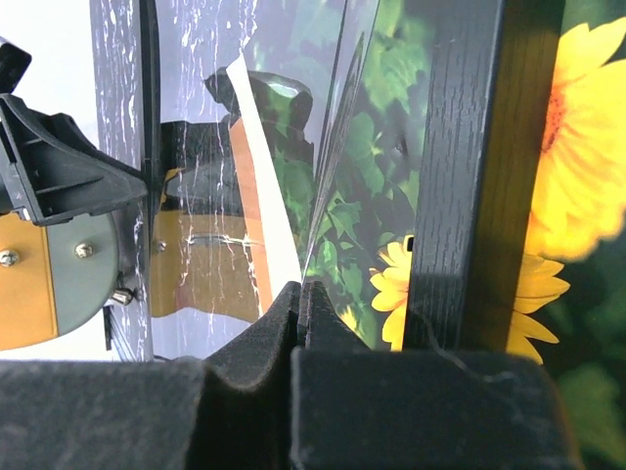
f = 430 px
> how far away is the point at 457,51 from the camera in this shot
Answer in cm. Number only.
11.1
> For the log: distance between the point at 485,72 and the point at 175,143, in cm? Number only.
31.7
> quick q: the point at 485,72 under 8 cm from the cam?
No.
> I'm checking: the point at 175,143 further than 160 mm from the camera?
Yes.
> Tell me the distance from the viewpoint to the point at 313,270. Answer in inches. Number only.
8.1
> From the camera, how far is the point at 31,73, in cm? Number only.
67.3
